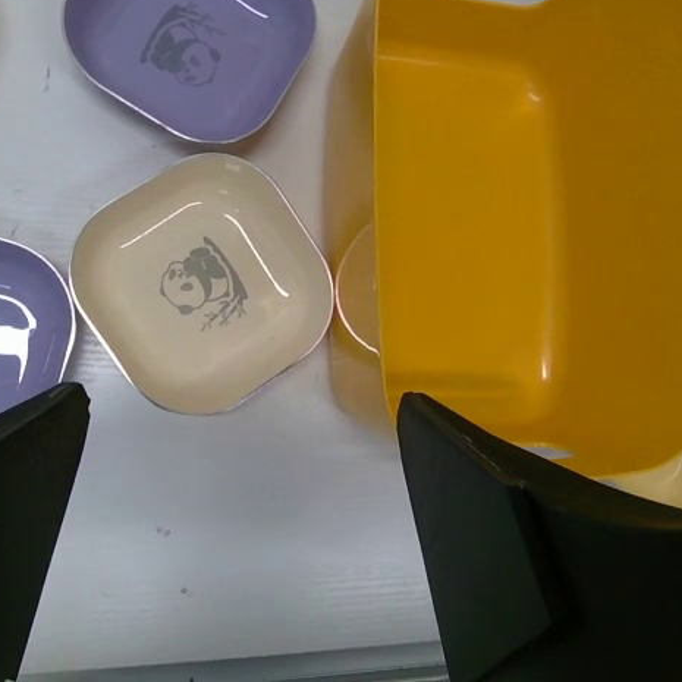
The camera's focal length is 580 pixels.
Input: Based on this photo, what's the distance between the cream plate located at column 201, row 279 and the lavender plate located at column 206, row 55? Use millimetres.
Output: Roughly 155 millimetres
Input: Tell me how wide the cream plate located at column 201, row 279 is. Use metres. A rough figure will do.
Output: Roughly 0.14 metres
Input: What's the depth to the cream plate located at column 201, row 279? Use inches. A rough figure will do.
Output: Roughly 15 inches
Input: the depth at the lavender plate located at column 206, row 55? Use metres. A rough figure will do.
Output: Roughly 0.39 metres
